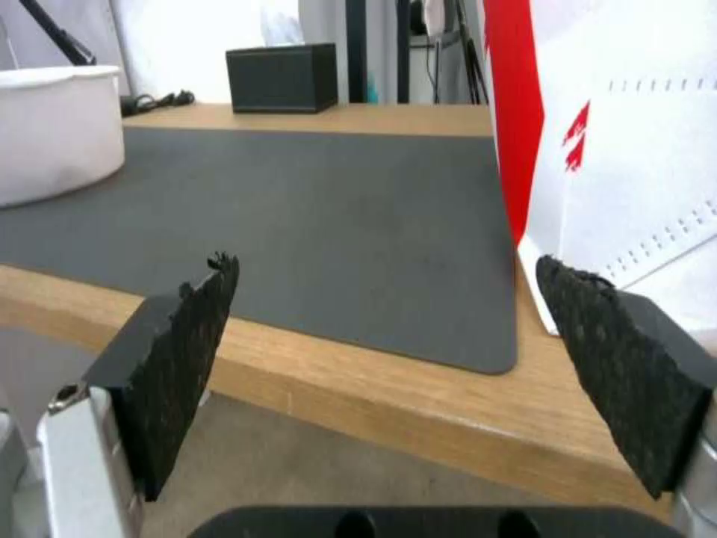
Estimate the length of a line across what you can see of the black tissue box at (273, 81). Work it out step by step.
Real size ≈ 22.9 cm
Edges: (229, 84), (336, 77)
Apparent size = √((336 - 229)² + (84 - 77)²) = 107 px
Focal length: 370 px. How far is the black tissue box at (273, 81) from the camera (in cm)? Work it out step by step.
Distance from the camera = focal length · real size / apparent size = 370 · 22.9 / 107 = 79.2 cm
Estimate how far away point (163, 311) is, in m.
0.091
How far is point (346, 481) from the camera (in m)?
1.143
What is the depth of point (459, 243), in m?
0.278
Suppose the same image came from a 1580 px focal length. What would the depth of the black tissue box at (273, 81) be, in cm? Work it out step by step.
Distance from the camera = focal length · real size / apparent size = 1580 · 22.9 / 107 = 338.1 cm
